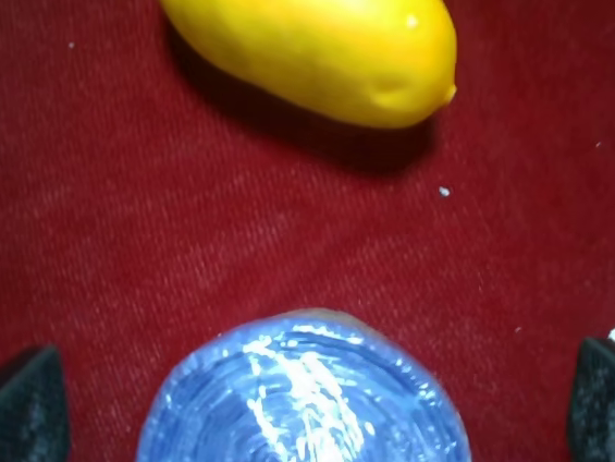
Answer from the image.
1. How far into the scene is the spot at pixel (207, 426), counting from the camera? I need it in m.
0.126 m
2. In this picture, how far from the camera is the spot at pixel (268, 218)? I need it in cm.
25.1 cm
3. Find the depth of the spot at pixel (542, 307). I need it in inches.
9.8 in
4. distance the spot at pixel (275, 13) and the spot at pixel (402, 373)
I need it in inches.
5.2 in
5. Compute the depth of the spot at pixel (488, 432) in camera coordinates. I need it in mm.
240 mm
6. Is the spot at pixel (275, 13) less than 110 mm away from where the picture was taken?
No
